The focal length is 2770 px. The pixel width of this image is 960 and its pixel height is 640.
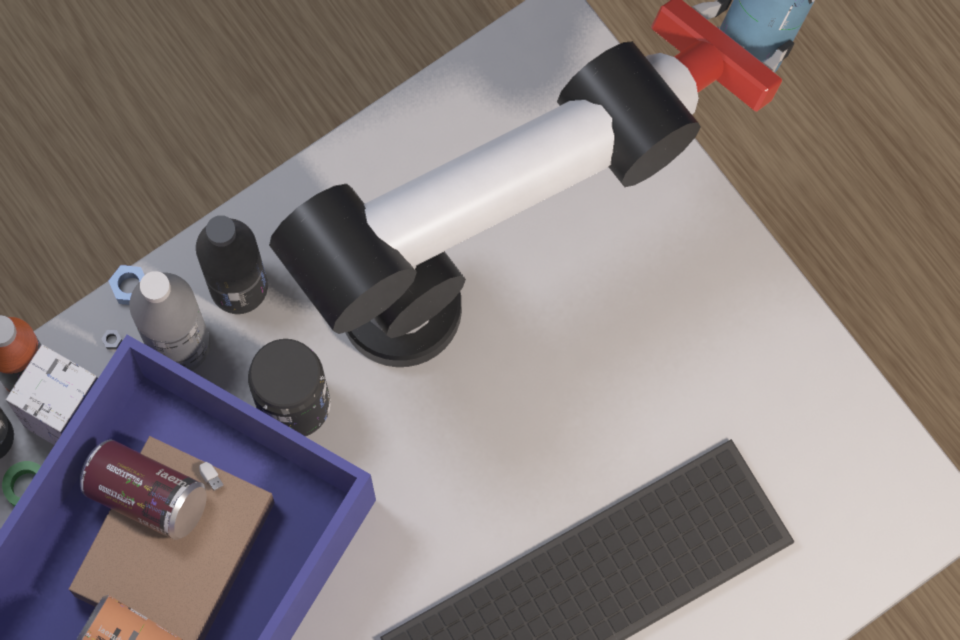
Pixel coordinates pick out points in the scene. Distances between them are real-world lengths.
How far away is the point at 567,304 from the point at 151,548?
0.53m

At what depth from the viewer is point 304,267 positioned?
272.1 centimetres

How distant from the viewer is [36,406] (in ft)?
9.49

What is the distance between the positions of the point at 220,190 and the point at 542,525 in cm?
110.1

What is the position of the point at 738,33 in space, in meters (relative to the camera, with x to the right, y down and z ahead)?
(0.279, -0.309, 2.989)

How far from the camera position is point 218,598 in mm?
2911

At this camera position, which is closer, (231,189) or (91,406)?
(91,406)

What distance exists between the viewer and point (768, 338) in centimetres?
302.9

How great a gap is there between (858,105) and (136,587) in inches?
58.17

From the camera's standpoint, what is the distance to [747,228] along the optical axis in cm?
306.6

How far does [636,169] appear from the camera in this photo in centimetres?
281.2

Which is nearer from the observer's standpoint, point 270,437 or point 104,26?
point 270,437

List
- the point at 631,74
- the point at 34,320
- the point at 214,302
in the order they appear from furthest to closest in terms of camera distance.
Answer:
1. the point at 34,320
2. the point at 214,302
3. the point at 631,74

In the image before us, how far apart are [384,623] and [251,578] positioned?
150mm

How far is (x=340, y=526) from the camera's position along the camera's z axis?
2.86 metres

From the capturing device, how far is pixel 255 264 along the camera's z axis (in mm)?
2934

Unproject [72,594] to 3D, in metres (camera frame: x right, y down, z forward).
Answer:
(-0.435, 0.293, 2.954)
